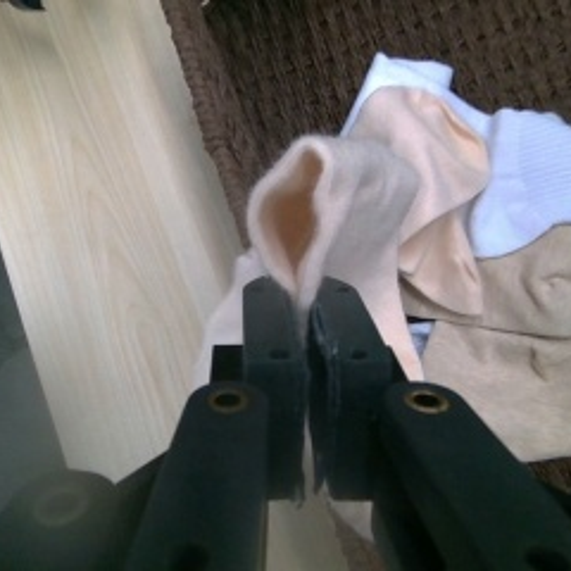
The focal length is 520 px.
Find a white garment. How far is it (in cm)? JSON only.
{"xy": [567, 182], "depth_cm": 26.8}
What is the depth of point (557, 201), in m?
0.269
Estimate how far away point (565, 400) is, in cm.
25.0
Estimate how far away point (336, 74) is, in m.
0.321
